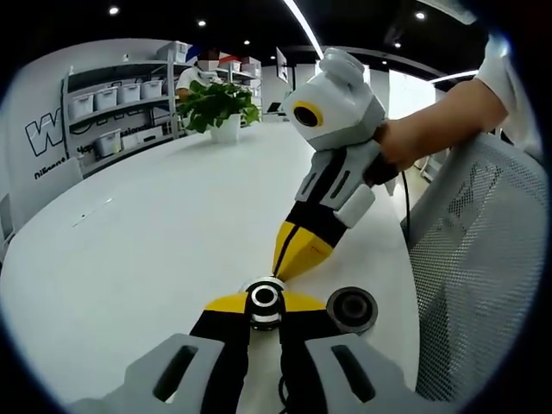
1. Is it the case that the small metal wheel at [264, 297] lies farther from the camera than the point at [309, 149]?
No
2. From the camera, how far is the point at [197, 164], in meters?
0.495 m
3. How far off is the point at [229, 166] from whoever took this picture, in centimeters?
45.2 cm
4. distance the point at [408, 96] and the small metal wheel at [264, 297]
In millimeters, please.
6366 mm
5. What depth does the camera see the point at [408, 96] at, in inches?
138.4 in
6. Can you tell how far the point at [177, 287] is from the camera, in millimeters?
148 mm
